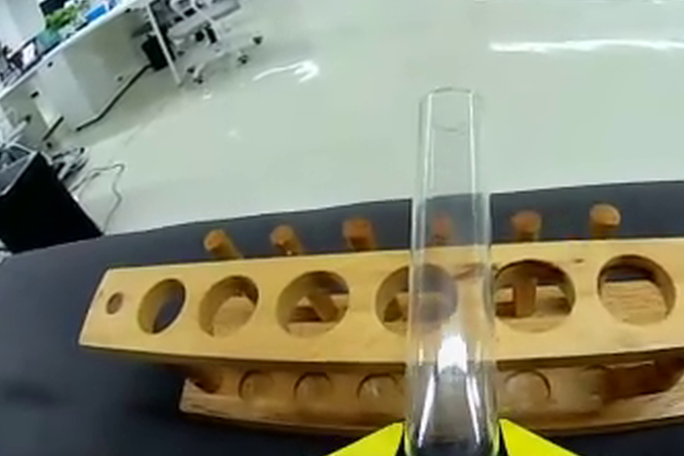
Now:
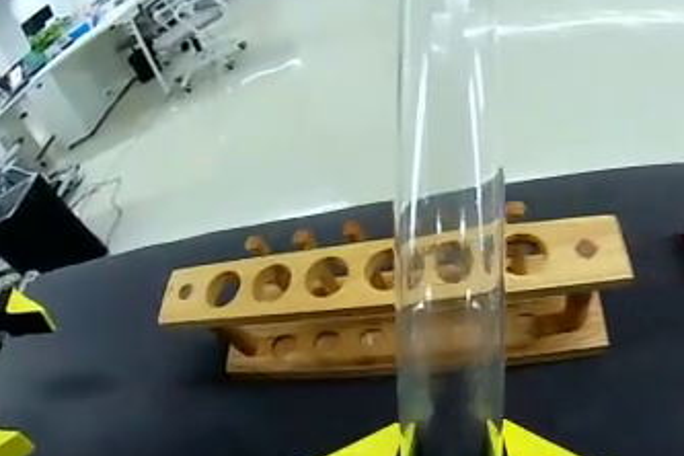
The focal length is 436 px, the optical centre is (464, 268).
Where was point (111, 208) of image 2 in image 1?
[112, 194]
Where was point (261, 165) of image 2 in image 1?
[267, 163]
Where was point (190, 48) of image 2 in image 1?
[204, 39]
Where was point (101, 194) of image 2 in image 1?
[103, 179]
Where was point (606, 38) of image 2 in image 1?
[630, 58]
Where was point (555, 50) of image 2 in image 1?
[577, 67]
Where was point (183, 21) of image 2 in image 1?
[200, 11]
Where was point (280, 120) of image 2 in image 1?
[290, 118]
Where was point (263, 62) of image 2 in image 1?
[278, 59]
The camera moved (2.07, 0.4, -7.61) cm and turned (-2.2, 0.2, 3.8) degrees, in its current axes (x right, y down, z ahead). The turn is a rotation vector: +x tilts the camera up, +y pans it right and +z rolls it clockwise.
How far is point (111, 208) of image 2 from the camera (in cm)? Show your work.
In image 1: (112, 194)
Lens distortion: too large to triangulate
Depth ≈ 169.7 cm
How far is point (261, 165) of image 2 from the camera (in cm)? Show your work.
In image 1: (267, 163)
Lens distortion: too large to triangulate
Depth ≈ 166.8 cm
